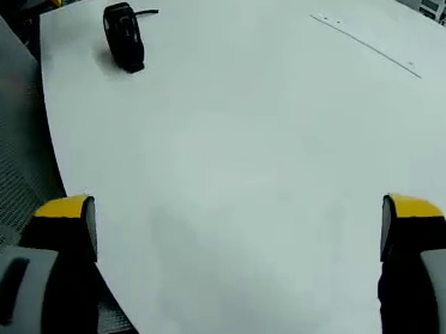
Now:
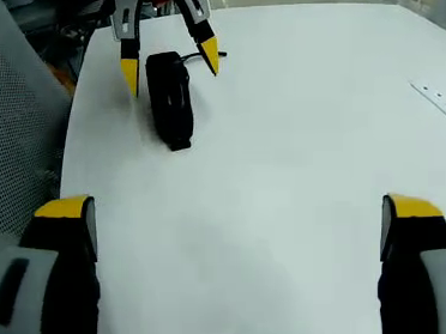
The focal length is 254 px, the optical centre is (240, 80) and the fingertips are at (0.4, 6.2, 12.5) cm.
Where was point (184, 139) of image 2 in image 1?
[139, 63]
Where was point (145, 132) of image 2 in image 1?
[107, 67]
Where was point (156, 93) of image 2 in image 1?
[113, 35]
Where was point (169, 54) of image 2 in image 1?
[122, 3]
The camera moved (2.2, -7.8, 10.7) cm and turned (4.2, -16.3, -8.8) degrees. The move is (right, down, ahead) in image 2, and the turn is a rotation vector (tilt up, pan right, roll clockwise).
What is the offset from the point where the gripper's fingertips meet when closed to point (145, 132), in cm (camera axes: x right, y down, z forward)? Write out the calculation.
Same point in image 1: (107, 67)
Lens distortion: too large to triangulate
Depth by eye ≈ 29.2 cm
Right of the camera ≈ -11.6 cm
Down from the camera ≈ 6.4 cm
From the fingertips = (right, down, depth) − fingertips = (-11.6, 6.4, 29.2) − (0.4, 6.2, 12.5) = (-12.0, 0.2, 16.7) cm
If I closed now, would that point be between the fingertips? no
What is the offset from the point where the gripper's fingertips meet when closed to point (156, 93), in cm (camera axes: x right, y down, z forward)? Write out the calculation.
Same point in image 1: (113, 35)
Lens distortion: too large to triangulate
Depth by eye ≈ 26.7 cm
Right of the camera ≈ -9.2 cm
Down from the camera ≈ 1.5 cm
From the fingertips = (right, down, depth) − fingertips = (-9.2, 1.5, 26.7) − (0.4, 6.2, 12.5) = (-9.6, -4.7, 14.2) cm
If I closed now, would that point be between the fingertips? no
